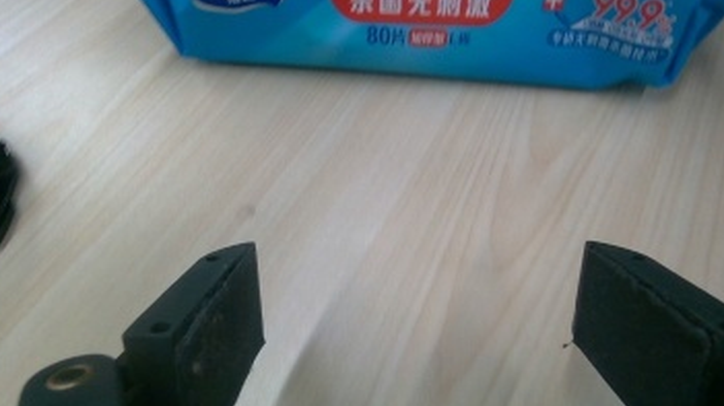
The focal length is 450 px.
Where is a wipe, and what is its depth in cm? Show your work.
Location: (578, 40)
Opposite edges: (172, 41), (702, 41)
Span in pixels = 702 - 172 = 530 px
Physical span ≈ 18.7 cm
Distance = focal length × physical span / span in pixels = 450 × 18.7 / 530 = 15.9 cm
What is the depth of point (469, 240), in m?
0.139
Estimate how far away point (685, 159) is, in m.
0.152
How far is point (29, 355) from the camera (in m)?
0.125
